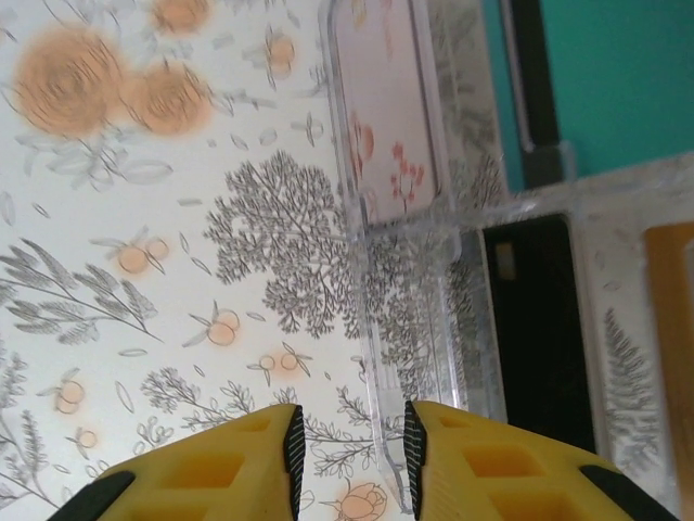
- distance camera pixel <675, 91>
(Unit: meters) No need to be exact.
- About 0.09 meters
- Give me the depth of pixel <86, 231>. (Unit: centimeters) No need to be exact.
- About 17 centimeters
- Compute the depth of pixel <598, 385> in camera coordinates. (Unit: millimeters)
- About 102 millimeters
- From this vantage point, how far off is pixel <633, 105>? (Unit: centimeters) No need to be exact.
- About 10 centimeters
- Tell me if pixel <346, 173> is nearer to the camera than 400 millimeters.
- Yes
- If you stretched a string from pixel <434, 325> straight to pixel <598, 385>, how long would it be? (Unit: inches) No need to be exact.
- About 3 inches
